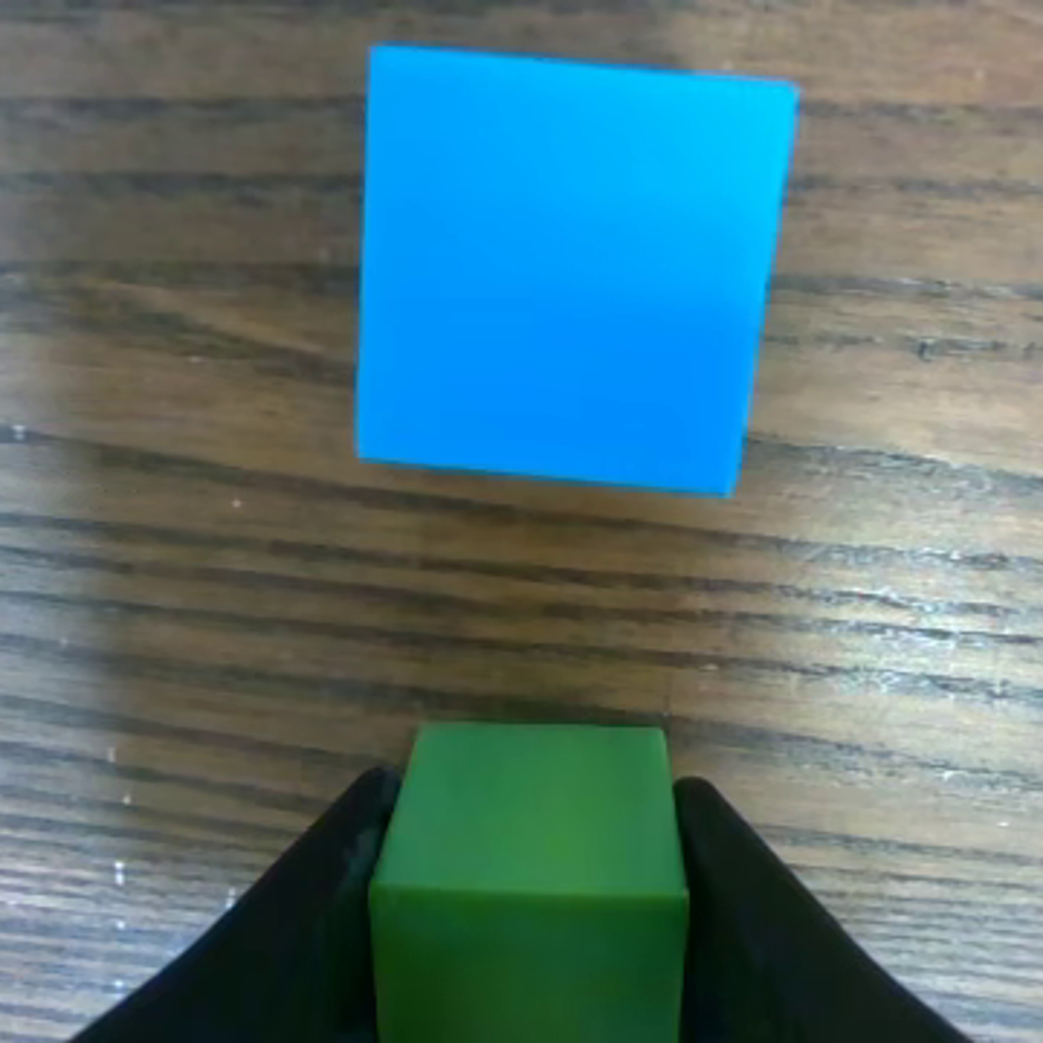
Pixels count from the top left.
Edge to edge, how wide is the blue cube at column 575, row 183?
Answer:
2.6 centimetres.
